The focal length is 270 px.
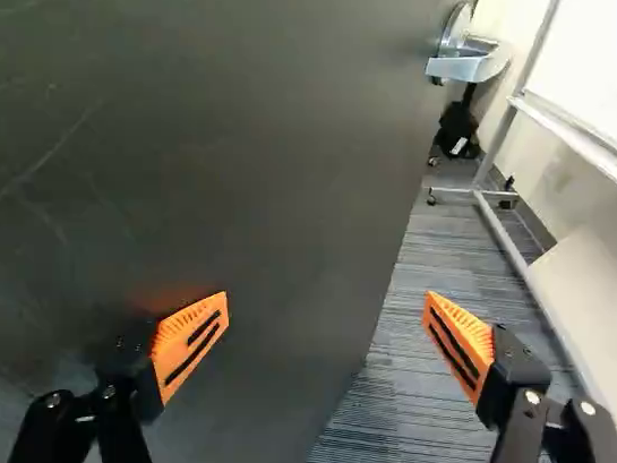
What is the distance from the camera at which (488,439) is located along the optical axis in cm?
81.0

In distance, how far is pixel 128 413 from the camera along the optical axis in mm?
96

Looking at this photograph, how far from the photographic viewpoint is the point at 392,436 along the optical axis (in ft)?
2.710

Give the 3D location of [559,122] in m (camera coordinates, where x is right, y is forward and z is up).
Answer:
(1.013, 1.051, 0.439)

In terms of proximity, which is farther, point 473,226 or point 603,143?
point 473,226

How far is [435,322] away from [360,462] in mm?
897

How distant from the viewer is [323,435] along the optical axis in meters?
0.829

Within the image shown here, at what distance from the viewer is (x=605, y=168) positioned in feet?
2.606

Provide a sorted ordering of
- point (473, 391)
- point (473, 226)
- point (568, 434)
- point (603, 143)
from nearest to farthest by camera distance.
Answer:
point (568, 434), point (473, 391), point (603, 143), point (473, 226)

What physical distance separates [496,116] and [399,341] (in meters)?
2.010

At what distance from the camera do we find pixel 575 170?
4.214 feet

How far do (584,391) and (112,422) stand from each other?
4.744 feet

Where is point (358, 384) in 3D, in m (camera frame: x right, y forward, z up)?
(0.179, 0.947, -0.553)

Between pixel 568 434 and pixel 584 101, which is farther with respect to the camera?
pixel 584 101

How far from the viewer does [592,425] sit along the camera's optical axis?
3.32 inches

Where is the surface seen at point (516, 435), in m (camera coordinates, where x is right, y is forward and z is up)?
(0.069, 0.083, -0.067)

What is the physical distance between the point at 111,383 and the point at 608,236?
1.487 meters

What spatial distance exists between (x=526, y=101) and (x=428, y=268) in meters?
0.941

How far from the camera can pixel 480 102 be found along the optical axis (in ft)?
7.661

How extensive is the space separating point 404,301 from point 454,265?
15.34 inches

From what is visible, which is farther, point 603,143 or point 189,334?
point 603,143

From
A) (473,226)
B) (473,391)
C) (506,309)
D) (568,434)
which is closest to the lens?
(568,434)

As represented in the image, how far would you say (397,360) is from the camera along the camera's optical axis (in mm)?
1007
